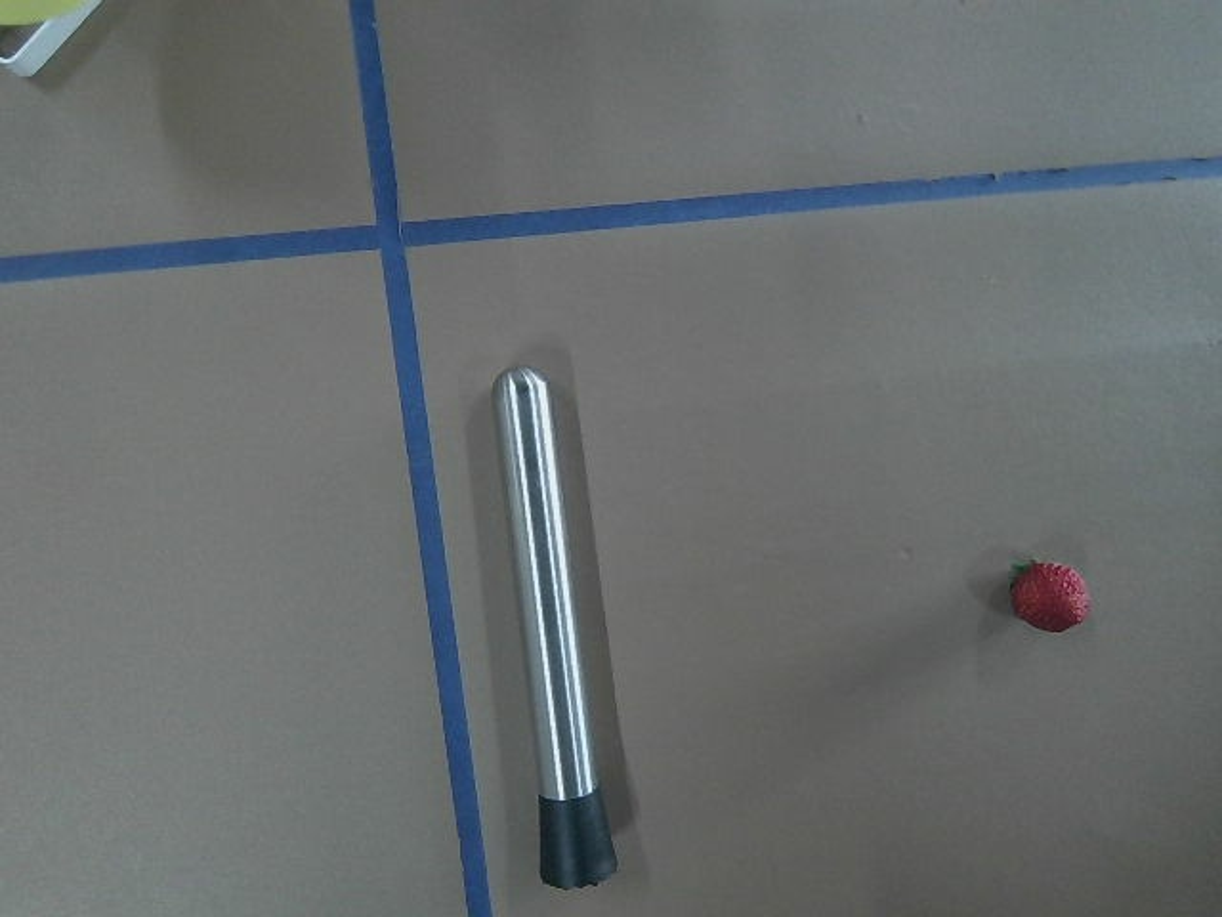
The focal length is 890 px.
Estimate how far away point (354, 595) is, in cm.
36.1
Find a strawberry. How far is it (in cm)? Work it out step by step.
Location: (1051, 597)
Opposite edges: (1046, 628), (1054, 564)
Span in the image = √((1054 - 1046)² + (628 - 564)²) = 64 px
Physical span ≈ 2.8 cm
Depth = focal length × physical span / span in the image = 890 × 2.8 / 64 = 38.9 cm
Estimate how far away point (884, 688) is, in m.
0.397
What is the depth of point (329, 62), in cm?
35.3
